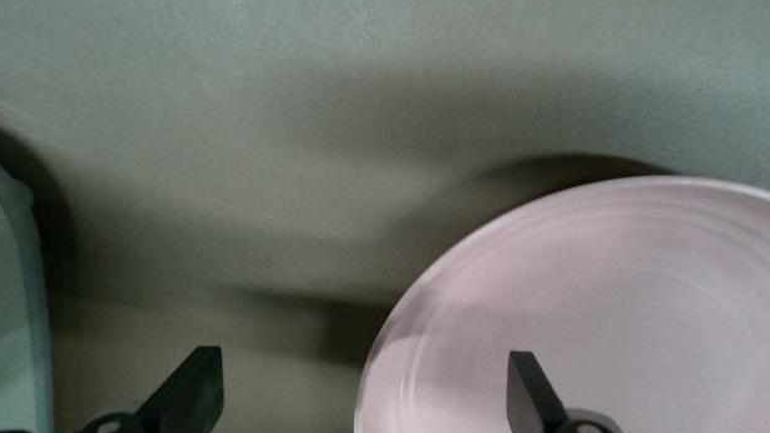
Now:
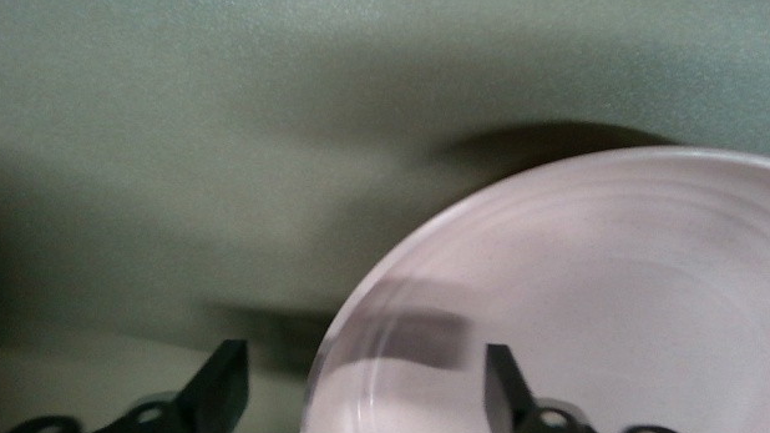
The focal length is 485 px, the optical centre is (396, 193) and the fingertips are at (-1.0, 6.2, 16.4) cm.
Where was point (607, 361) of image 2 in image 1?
[616, 359]
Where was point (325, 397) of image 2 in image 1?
[375, 392]
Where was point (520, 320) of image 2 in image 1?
[541, 322]
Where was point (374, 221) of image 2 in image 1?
[417, 238]
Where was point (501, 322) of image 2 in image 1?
[525, 324]
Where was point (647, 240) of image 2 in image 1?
[649, 253]
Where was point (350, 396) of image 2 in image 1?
[394, 393]
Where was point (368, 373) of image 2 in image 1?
[409, 370]
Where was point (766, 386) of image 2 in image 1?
[757, 383]
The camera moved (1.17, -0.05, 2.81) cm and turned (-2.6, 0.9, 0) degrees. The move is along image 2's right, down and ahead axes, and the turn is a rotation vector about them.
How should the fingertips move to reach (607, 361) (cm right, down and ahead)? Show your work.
Same point in image 1: (616, 359)
Lens distortion: small
Corrected for the turn = (616, 359) rotated by (2.6, -0.9, 0) degrees = (604, 334)
Parallax in y = 334 − 361 = -27 px
Pixels from centre = 334 − 193 = 141 px
Depth = (focal length × move down − pixels from centre × move ahead) / parallax = (485 × (-0.05) − 141 × 2.81) / (-27) = (-24.25 − 396.21) / (-27) = -420.46 / (-27) = 15.6 cm
Right of the camera = (x − centre x) × depth / focal length = (607 − 396) × 15.6 / 485 = 6.8 cm
Down from the camera = (y − centre y) × depth / focal length = (361 − 193) × 15.6 / 485 = 5.4 cm
Offset = (right, down, depth) − fingertips = (6.8, 5.4, 15.6) − (-1.0, 6.2, 16.4) = (7.8, -0.8, -0.8) cm
If I closed now, would that point be between the fingertips? no
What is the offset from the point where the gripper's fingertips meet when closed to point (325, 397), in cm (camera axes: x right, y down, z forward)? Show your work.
Same point in image 1: (375, 392)
Lens distortion: small
Corrected for the turn = (375, 392) rotated by (2.6, -0.9, 0) degrees = (368, 367)
Parallax in x = 368 − 325 = 43 px
Pixels from centre = 368 − 396 = -28 px
Depth = (focal length × move right − pixels from centre × move ahead) / parallax = (485 × 1.17 − (-28) × 2.81) / 43 = (567.45 − (-78.68)) / 43 = 646.13 / 43 = 15.0 cm
Right of the camera = (x − centre x) × depth / focal length = (325 − 396) × 15.0 / 485 = -2.2 cm
Down from the camera = (y − centre y) × depth / focal length = (397 − 193) × 15.0 / 485 = 6.3 cm
Offset = (right, down, depth) − fingertips = (-2.2, 6.3, 15.0) − (-1.0, 6.2, 16.4) = (-1.2, 0.1, -1.4) cm
If I closed now, would that point be between the fingertips? yes
